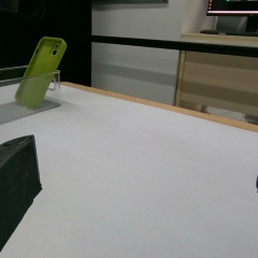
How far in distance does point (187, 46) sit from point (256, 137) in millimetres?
864

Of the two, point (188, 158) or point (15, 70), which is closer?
point (188, 158)

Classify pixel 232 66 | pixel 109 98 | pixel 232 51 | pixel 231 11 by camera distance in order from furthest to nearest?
pixel 231 11 → pixel 232 66 → pixel 232 51 → pixel 109 98

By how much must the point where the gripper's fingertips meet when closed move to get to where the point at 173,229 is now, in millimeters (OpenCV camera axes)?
(32, 82, 93)

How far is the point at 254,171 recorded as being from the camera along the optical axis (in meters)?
0.295

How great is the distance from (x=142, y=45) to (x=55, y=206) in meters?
1.179

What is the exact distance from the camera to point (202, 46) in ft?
3.611

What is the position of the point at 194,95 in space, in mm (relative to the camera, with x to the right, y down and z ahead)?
(430, -224, 1552)

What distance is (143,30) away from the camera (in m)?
1.544

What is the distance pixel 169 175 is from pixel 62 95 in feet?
1.238

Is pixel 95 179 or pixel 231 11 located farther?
pixel 231 11

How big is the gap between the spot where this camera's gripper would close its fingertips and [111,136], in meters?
0.263

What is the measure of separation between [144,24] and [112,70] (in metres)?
0.425

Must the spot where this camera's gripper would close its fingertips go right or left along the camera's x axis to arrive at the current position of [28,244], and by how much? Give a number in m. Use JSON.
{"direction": "left", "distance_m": 0.088}

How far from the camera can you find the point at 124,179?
268 mm

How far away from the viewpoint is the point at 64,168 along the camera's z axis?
0.284 meters

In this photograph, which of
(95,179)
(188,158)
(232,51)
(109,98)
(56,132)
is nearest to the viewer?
(95,179)

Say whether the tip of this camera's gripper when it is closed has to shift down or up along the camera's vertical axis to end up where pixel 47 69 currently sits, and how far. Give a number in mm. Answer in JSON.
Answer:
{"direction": "up", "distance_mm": 129}

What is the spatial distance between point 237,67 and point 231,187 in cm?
127.2

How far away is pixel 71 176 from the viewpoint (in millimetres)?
270

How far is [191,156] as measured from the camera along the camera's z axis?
12.77 inches

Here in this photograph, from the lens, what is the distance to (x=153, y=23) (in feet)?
4.910

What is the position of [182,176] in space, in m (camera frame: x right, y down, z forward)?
(0.063, 0.057, 0.279)

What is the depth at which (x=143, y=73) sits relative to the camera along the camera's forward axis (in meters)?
1.655

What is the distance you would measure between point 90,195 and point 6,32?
1.245 metres

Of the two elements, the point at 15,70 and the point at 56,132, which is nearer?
the point at 56,132

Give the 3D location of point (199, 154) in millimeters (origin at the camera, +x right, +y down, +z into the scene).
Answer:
(99, 35, 329)
